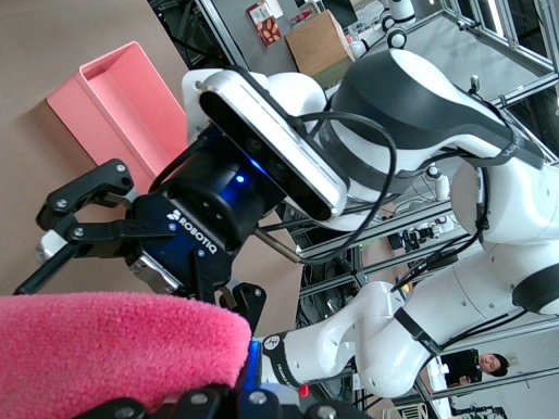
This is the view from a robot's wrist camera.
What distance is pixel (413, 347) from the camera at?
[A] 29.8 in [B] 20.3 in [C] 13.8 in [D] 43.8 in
[A]
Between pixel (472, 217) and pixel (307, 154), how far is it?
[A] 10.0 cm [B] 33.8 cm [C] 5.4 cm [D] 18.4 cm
[B]
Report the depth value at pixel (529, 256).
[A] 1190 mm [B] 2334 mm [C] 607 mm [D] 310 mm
[C]
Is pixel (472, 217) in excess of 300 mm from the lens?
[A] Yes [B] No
[A]
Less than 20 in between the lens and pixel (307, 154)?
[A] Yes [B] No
[A]
